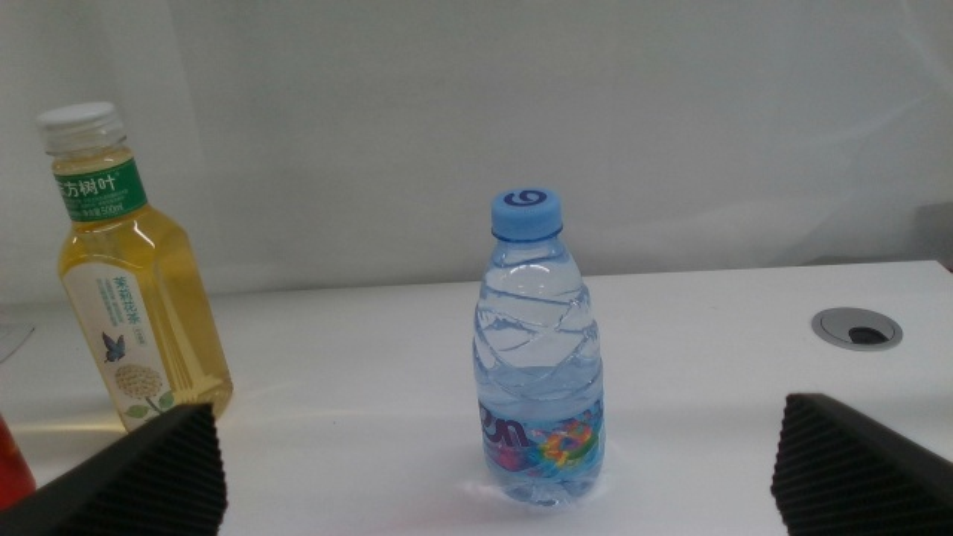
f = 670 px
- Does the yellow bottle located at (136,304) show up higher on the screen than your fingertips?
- yes
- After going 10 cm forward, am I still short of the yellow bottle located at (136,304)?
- yes
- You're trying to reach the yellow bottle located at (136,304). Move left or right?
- left
